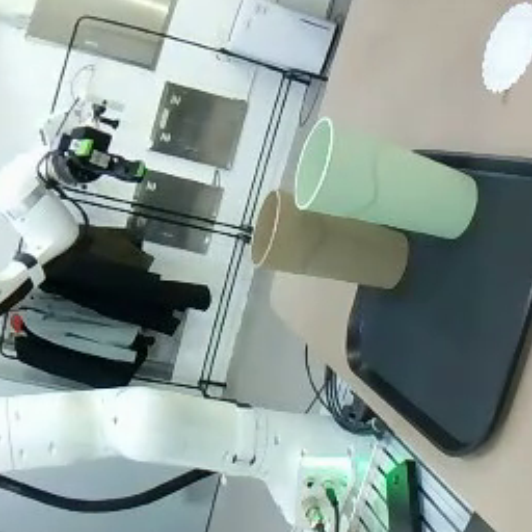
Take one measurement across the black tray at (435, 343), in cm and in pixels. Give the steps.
Real size: about 26.3 cm
Edges: (410, 420), (495, 157)
Size in the image = sqrt((495 - 410)^2 + (420 - 157)^2) = 276 px
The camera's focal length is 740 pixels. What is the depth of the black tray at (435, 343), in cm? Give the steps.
Distance = focal length * real size / size in the image = 740 * 26.3 / 276 = 70.5 cm
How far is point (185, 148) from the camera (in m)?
4.392
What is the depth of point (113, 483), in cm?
448.1
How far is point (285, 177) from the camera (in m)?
4.612
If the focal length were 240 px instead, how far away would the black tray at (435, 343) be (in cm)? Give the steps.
Distance = focal length * real size / size in the image = 240 * 26.3 / 276 = 22.9 cm
